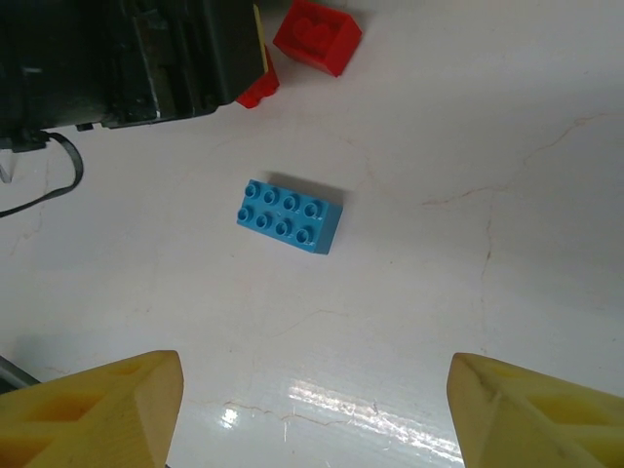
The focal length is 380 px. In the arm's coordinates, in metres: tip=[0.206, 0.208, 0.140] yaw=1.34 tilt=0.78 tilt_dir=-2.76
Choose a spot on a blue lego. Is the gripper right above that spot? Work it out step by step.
Blue lego: at (290, 215)
Where the gripper would land: (432, 328)
Offset right in the picture ≈ -0.079 m
Offset up in the picture ≈ 0.065 m
Picture right, in the arm's axes = (cos(yaw), sin(yaw)) = (cos(1.34), sin(1.34)) = (0.229, 0.973)
Picture up, in the arm's axes = (-sin(yaw), cos(yaw)) = (-0.973, 0.229)
Move = offset right * picture right + offset up * picture up = -0.079 * (0.229, 0.973) + 0.065 * (-0.973, 0.229) = (-0.081, -0.062) m
New position = tip + move = (0.206, 0.208) + (-0.081, -0.062) = (0.125, 0.146) m
Length of the move = sqrt((-0.081)^2 + (-0.062)^2) = 0.102 m
Lined up (within 0.02 m)? 0.102 >= 0.02, so no
